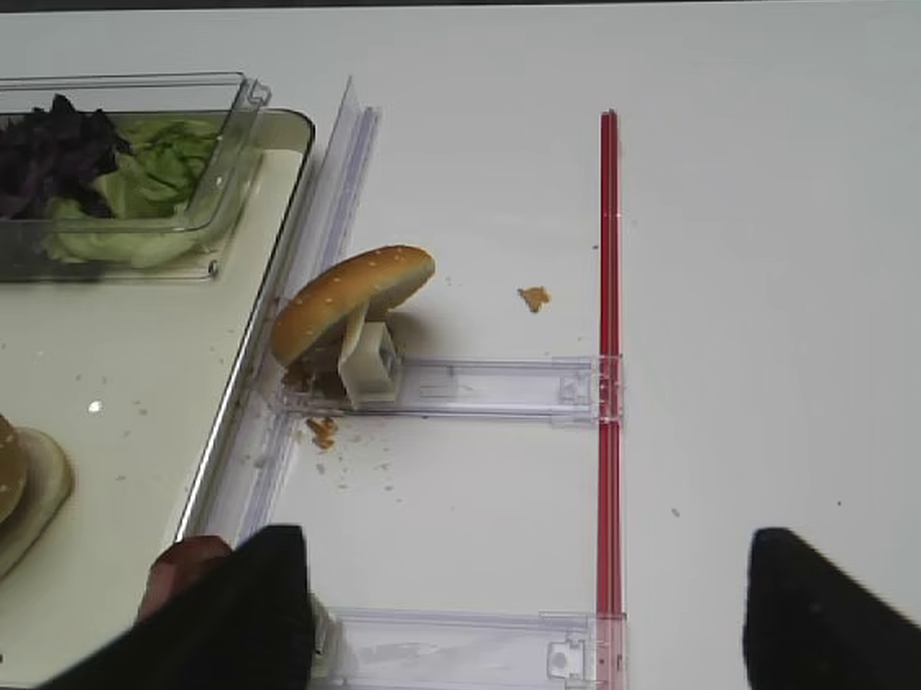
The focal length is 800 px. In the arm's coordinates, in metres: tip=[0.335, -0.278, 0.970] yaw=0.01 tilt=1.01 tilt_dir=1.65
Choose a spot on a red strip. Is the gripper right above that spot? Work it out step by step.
Red strip: pixel (611, 603)
Going straight down, the gripper lands: below the image
Error right in the image ≈ 0.015 m
Error up in the image ≈ 0.078 m
Image right, in the arm's axes = (cos(yaw), sin(yaw)) = (cos(0.01), sin(0.01)) = (1.000, 0.010)
Image up, in the arm's axes = (-sin(yaw), cos(yaw)) = (-0.010, 1.000)
Move = error right × image right + error up × image up = 0.015 × (1.000, 0.010) + 0.078 × (-0.010, 1.000) = (0.014, 0.078) m
Goal = tip + move = (0.335, -0.278) + (0.014, 0.078) = (0.349, -0.200) m
Distance to move = √(0.014² + 0.078²) = 0.079 m
Lined up (within 0.02 m)? 0.079 ≥ 0.02, so no
